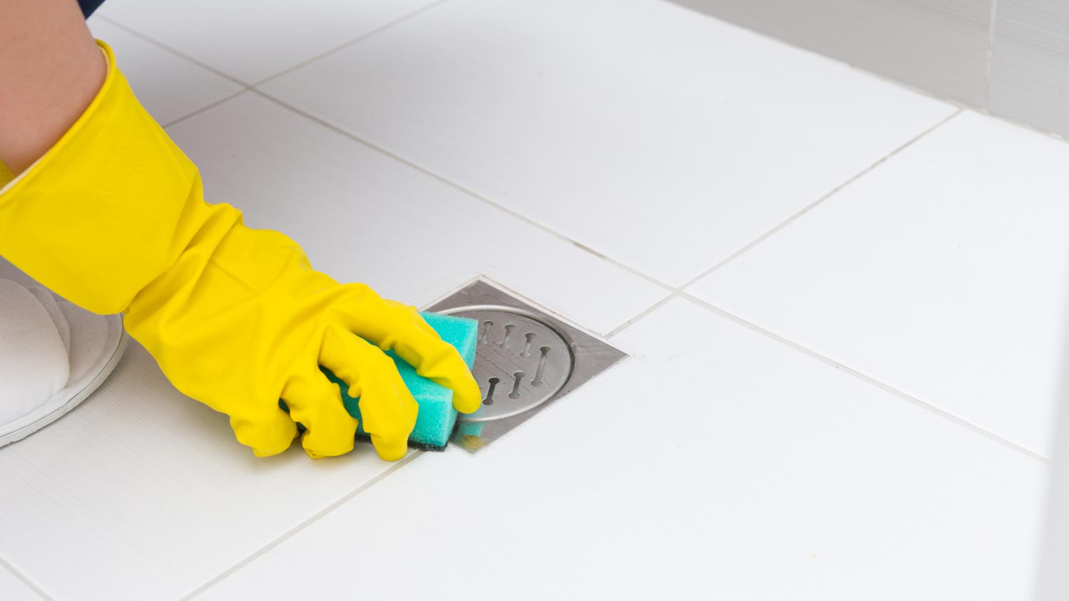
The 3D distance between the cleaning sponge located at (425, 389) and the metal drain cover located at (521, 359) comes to 8.6cm.
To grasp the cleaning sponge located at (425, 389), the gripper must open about 7.7cm.
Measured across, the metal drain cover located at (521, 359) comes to 11.5cm.
